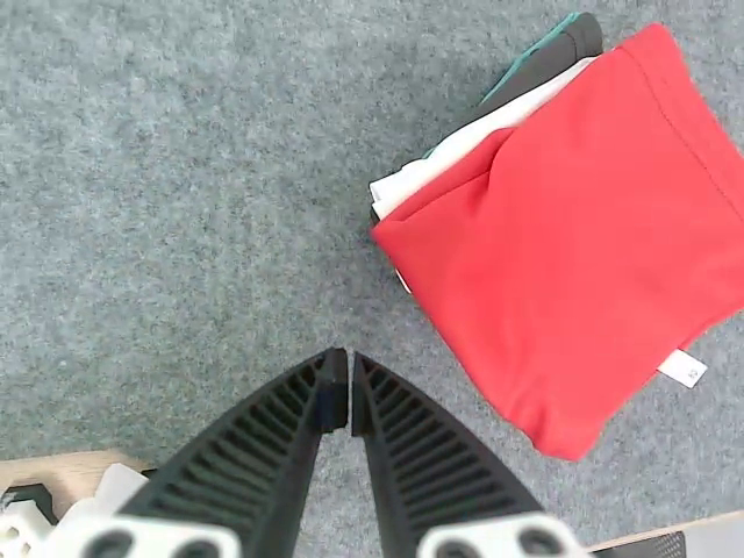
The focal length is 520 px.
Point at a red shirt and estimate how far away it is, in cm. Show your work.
Location: (581, 231)
Opposite edges: (448, 344), (719, 124)
Size in pixels = sqrt((719 - 448)^2 + (344 - 124)^2) = 349 px
Physical size: about 16.8 cm
Depth = focal length * physical size / size in pixels = 520 * 16.8 / 349 = 25.0 cm
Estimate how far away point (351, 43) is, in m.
0.278
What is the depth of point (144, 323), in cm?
24.6
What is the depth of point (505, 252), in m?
0.241
